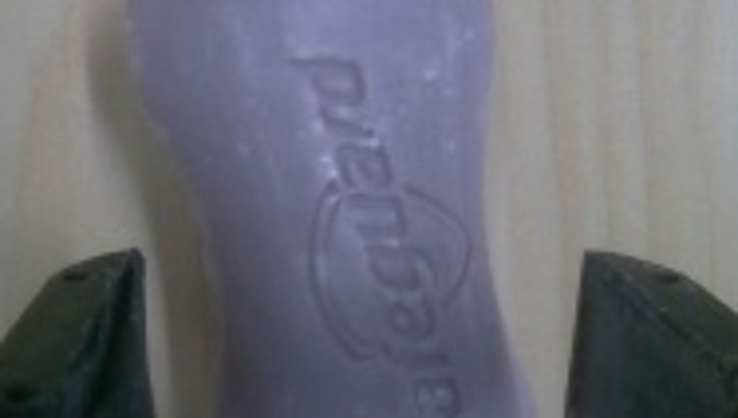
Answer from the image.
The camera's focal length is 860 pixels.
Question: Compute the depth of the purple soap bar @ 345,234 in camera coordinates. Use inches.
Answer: about 4.3 in

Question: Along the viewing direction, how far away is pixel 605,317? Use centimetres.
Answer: about 10.0 cm

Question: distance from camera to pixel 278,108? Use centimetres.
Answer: about 10.8 cm

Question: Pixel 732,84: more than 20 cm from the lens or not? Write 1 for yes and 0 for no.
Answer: 0

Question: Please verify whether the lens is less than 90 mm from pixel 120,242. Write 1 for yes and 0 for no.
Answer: 0

